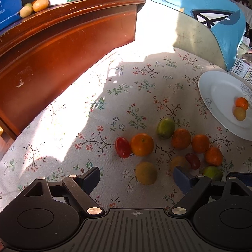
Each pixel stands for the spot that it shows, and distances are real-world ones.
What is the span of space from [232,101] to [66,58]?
1.225 feet

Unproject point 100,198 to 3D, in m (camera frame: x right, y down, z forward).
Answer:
(-0.034, 0.092, 0.167)

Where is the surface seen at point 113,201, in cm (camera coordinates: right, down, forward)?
(-1.7, 9.6, 16.5)

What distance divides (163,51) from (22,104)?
374 millimetres

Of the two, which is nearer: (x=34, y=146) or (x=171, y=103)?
(x=34, y=146)

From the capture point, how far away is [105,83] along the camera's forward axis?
29.3cm

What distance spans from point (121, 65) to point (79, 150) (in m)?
0.223

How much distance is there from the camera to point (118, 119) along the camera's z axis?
23.9cm

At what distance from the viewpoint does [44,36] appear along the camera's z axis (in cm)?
17.9

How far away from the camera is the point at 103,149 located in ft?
0.683

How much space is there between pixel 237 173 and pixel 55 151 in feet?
0.869

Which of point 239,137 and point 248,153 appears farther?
point 239,137

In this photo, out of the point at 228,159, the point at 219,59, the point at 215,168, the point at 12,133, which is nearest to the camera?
the point at 215,168

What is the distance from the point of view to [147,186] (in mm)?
177

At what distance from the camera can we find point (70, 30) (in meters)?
0.215

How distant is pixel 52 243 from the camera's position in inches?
1.39

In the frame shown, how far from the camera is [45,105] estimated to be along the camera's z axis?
0.263 meters

